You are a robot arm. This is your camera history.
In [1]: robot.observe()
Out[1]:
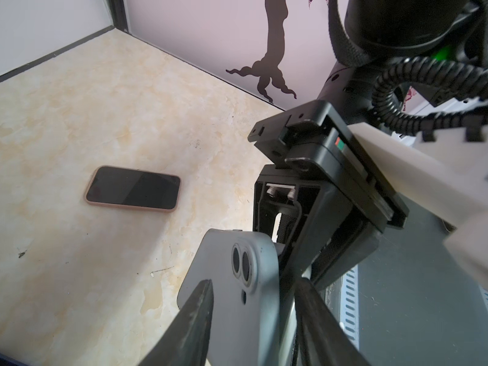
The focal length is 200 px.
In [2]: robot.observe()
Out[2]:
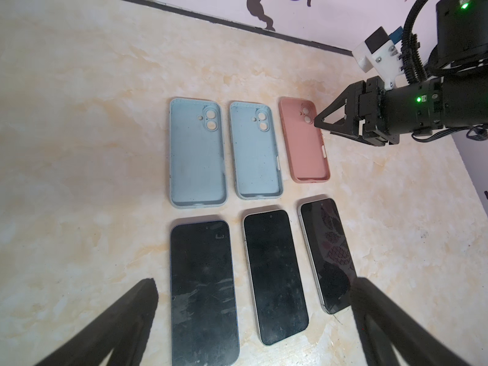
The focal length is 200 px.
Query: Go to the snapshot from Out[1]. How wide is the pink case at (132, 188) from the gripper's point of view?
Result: It measures about 7.0cm.
